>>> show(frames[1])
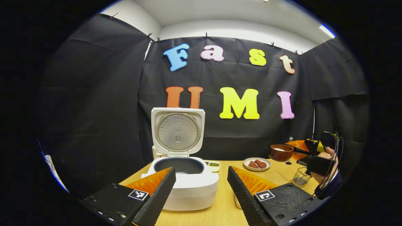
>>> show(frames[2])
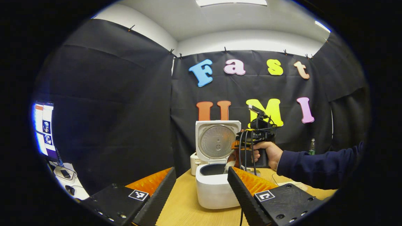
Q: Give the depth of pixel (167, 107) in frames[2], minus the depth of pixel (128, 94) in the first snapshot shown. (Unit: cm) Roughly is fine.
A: 24 centimeters
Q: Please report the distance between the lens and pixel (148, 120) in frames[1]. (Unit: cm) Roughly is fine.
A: 87 centimeters
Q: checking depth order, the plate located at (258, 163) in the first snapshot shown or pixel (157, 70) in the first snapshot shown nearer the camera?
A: the plate located at (258, 163) in the first snapshot shown
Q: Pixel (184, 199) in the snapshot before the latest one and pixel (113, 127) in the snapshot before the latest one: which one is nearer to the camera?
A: pixel (184, 199) in the snapshot before the latest one
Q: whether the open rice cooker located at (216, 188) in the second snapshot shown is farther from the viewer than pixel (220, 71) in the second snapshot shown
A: no
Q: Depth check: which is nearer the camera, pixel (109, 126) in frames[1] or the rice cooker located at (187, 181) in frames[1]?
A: the rice cooker located at (187, 181) in frames[1]
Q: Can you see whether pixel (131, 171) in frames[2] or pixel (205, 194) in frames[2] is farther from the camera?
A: pixel (131, 171) in frames[2]
